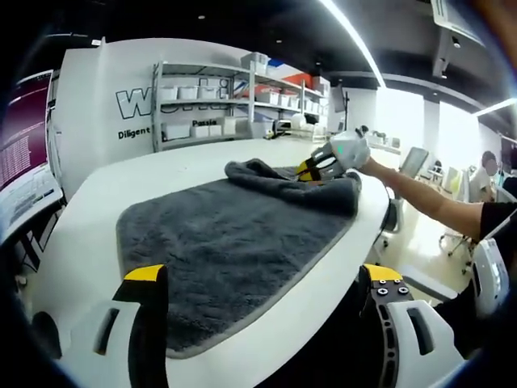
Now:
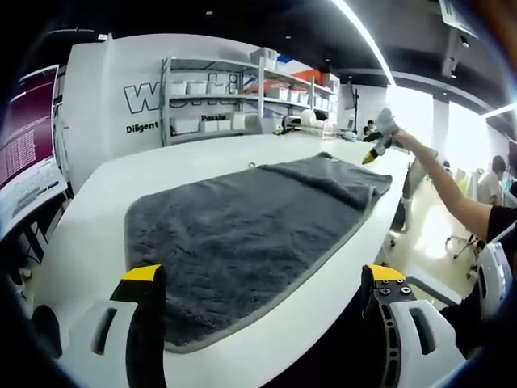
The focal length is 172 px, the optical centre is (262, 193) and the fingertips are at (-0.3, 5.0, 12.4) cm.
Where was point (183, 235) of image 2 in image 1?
[175, 242]
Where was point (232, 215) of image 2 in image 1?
[222, 221]
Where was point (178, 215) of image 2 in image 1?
[169, 223]
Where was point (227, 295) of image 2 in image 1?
[221, 300]
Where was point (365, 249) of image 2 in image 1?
[354, 250]
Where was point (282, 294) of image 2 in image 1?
[275, 297]
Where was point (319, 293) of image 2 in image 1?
[310, 294]
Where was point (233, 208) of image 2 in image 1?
[223, 215]
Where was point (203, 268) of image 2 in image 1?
[196, 275]
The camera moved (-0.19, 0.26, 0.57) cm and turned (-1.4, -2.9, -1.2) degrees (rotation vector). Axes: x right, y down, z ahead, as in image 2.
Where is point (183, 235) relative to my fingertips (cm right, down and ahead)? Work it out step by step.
Match in image 1: (175, 242)
Lens distortion: too large to triangulate
Depth ≈ 21.3 cm
Right of the camera ≈ -10.9 cm
Down from the camera ≈ 5.7 cm
From the fingertips = (right, down, depth) - fingertips = (-10.9, 5.7, 21.3) - (-0.3, 5.0, 12.4) = (-10.6, 0.7, 8.9) cm
Between the fingers? no
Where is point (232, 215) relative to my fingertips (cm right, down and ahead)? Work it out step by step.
Match in image 1: (222, 221)
Lens distortion: small
Corrected for the turn = (222, 221) rotated by (1.4, 2.9, 1.2) degrees = (231, 216)
Disparity in x = 231 - 232 = -1 px, too small to triangulate
Depth ≈ 26.7 cm
Right of the camera ≈ -4.8 cm
Down from the camera ≈ 3.5 cm
From the fingertips = (right, down, depth) - fingertips = (-4.8, 3.5, 26.7) - (-0.3, 5.0, 12.4) = (-4.5, -1.5, 14.3) cm
Between the fingers? no
